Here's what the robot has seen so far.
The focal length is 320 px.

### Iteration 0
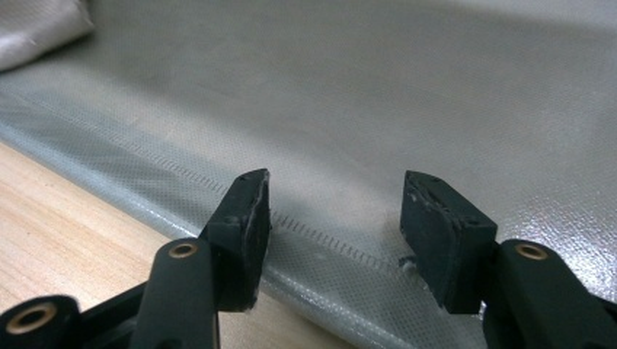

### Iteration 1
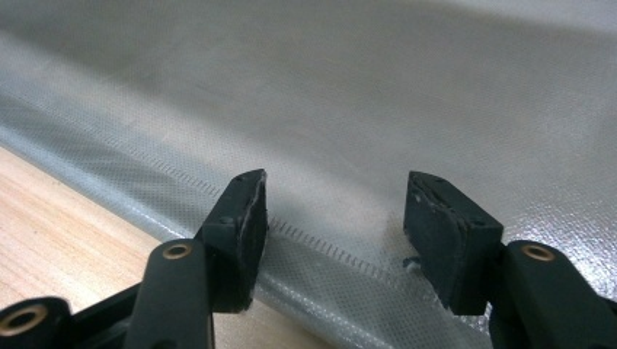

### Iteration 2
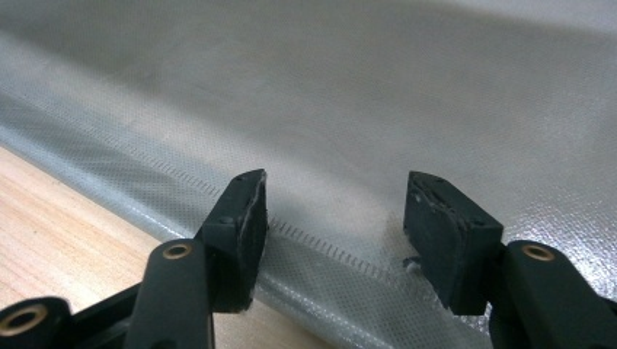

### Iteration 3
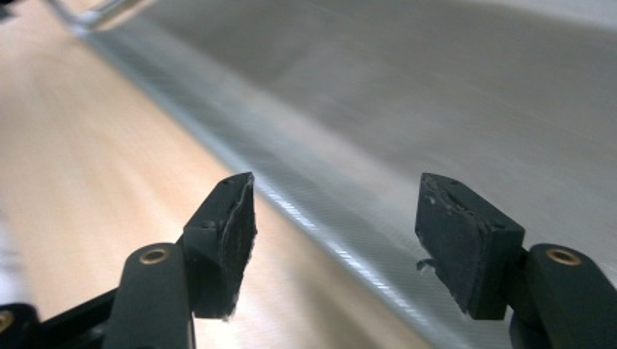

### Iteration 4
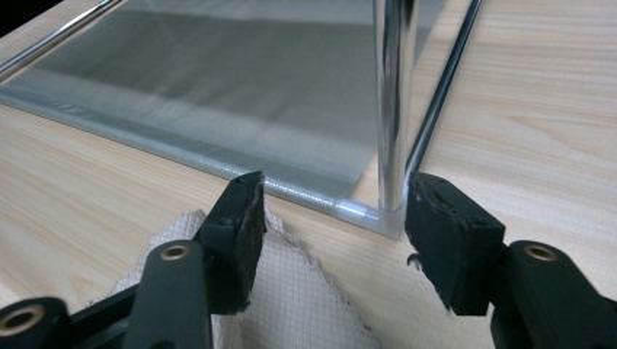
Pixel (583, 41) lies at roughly 8.7 inches from the camera.
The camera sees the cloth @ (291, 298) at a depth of 6.0 inches.
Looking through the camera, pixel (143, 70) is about 12.4 inches away.
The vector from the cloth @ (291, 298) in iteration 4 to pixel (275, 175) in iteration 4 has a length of 3.1 inches.
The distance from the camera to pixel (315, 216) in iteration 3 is 5.6 inches.
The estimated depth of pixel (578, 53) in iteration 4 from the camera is 8.5 inches.
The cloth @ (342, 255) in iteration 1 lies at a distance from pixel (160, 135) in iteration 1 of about 3.9 inches.
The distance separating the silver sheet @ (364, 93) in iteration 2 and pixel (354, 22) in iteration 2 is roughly 2.5 inches.
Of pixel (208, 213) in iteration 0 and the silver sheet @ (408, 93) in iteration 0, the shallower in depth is pixel (208, 213) in iteration 0.
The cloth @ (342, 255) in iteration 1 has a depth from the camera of 3.8 inches.
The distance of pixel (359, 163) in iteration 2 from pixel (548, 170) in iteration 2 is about 2.5 inches.
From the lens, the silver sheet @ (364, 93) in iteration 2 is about 5.9 inches away.
